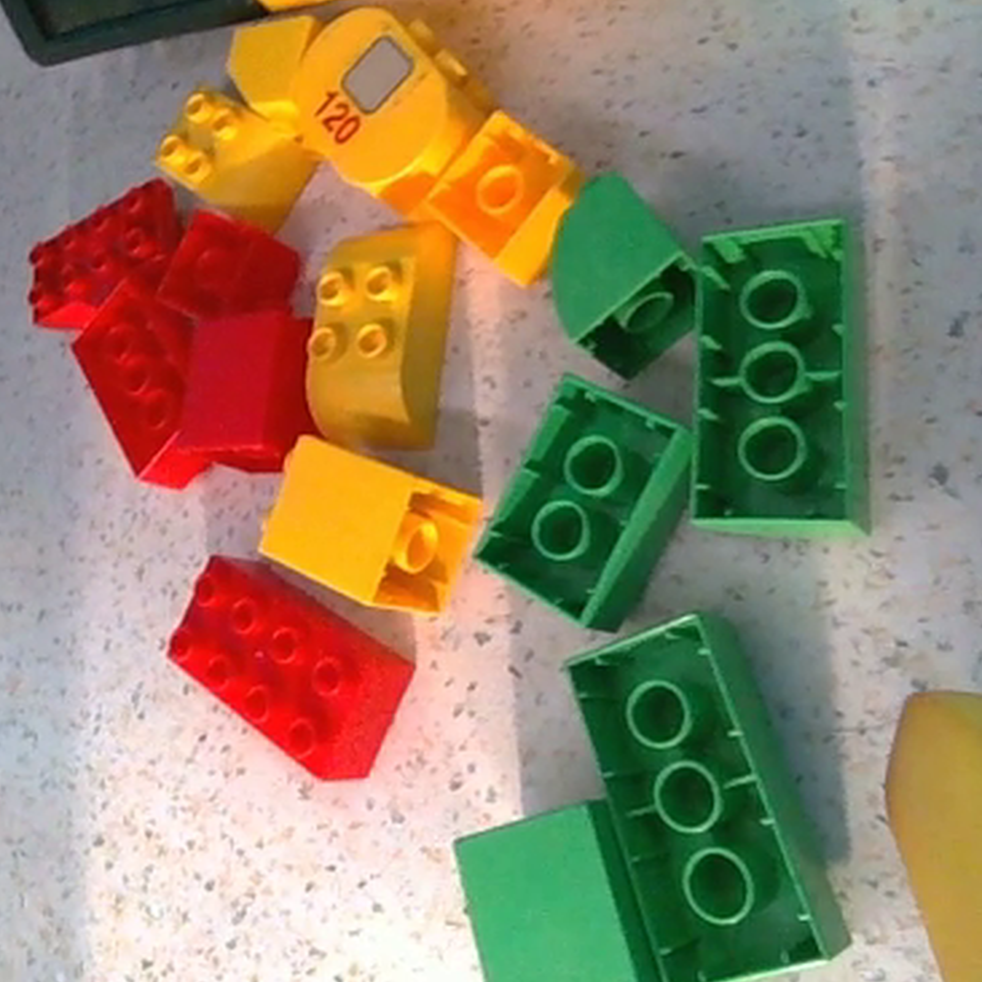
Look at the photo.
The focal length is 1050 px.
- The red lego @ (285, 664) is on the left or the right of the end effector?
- Left
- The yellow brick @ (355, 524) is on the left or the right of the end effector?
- Left
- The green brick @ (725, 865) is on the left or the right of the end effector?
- Right
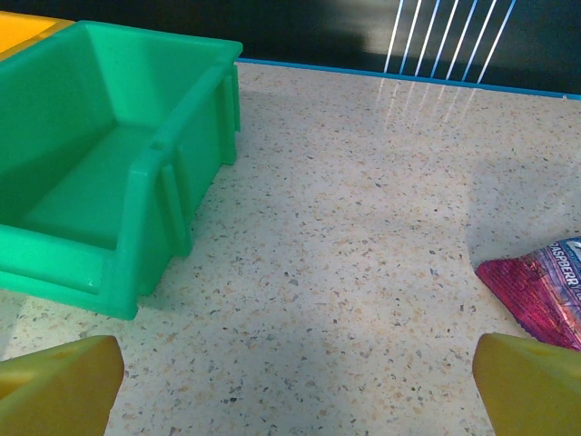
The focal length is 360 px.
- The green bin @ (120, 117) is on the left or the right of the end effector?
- Left
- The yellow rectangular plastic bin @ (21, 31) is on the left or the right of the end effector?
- Left
